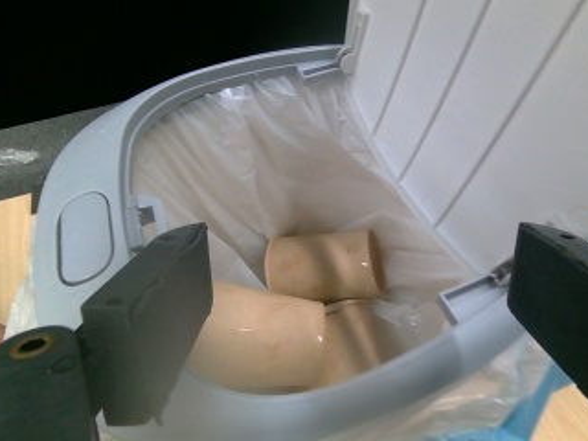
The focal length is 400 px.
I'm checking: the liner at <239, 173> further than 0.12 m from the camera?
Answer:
Yes.
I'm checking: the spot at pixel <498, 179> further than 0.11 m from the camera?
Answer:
Yes.
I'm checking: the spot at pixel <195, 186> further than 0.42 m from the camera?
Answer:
No.
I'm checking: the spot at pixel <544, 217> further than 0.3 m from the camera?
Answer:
No.
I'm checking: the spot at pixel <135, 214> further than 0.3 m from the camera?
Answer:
No.
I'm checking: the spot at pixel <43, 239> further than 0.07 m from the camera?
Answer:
Yes.
